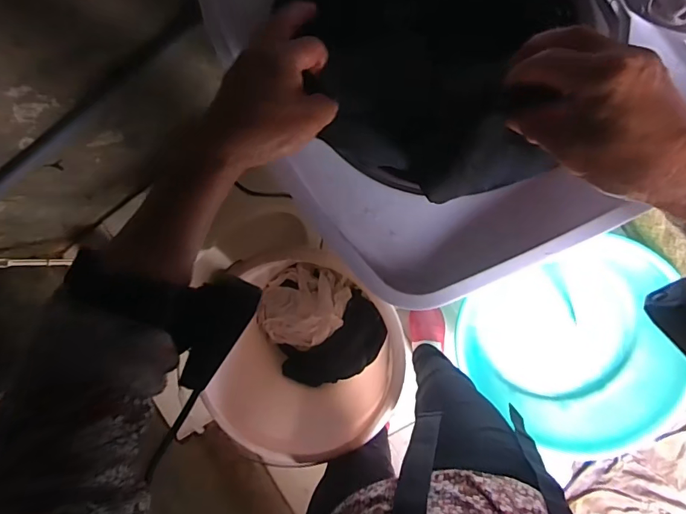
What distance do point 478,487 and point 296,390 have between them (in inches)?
22.19

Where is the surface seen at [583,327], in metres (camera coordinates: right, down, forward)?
(0.648, 0.190, 1.243)

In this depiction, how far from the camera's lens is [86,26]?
0.626 metres

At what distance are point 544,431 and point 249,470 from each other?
31.48 inches

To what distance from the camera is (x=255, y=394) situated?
2.935 ft

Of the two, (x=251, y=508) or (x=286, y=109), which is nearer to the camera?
(x=286, y=109)

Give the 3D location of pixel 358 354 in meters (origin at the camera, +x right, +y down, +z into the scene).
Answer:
(0.034, 0.216, 1.031)

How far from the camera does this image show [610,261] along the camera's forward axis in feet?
3.829

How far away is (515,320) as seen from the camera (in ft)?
4.398

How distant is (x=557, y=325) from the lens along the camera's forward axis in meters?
1.290

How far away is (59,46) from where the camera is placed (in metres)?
0.634

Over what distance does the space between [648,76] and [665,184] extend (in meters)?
0.054

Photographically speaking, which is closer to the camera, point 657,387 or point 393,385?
point 393,385

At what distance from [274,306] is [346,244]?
65.0 cm

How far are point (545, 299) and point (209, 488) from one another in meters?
1.036

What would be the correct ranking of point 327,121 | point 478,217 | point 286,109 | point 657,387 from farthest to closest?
point 657,387 > point 478,217 > point 327,121 > point 286,109

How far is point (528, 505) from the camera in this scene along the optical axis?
17.34 inches

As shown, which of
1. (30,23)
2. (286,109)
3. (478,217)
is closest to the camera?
(286,109)

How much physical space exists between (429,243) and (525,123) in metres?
0.144

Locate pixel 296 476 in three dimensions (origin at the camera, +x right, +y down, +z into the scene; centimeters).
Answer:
(-13.7, 65.2, 137.6)

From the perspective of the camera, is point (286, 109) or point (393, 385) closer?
point (286, 109)

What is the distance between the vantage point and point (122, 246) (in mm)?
256

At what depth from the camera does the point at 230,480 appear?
4.122ft
